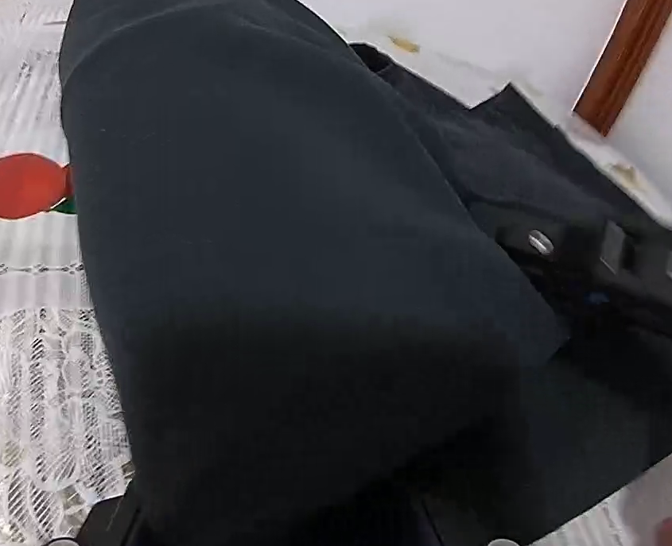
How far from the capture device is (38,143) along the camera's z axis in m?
0.211

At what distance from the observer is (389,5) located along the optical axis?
55.8cm

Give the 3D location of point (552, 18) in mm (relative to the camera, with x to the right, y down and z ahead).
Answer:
(342, -402, 638)

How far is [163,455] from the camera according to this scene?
0.252ft

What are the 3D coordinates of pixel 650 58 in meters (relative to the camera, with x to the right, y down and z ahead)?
(0.523, -0.367, 0.632)

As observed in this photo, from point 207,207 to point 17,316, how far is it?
0.329 feet

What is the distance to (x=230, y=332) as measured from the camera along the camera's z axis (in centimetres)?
7.7

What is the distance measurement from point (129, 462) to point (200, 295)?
73 mm

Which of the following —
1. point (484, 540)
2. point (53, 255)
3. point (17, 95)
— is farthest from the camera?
point (17, 95)

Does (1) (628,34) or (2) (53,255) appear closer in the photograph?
(2) (53,255)

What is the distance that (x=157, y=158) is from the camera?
97 mm

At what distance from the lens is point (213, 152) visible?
0.322 ft

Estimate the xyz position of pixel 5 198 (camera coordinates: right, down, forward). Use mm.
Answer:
(-142, -37, 178)

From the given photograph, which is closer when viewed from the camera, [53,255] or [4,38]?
[53,255]

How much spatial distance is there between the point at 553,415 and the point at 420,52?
21.20 inches

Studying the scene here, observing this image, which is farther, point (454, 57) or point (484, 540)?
point (454, 57)

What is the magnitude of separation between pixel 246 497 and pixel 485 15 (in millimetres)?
707

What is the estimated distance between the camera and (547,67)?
2.301 feet

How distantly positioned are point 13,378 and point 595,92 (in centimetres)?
88.0

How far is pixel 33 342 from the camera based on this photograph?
0.135 meters

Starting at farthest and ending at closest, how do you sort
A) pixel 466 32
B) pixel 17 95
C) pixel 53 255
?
pixel 466 32 > pixel 17 95 > pixel 53 255

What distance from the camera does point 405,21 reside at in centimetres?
57.9

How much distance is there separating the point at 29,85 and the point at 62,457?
249 millimetres
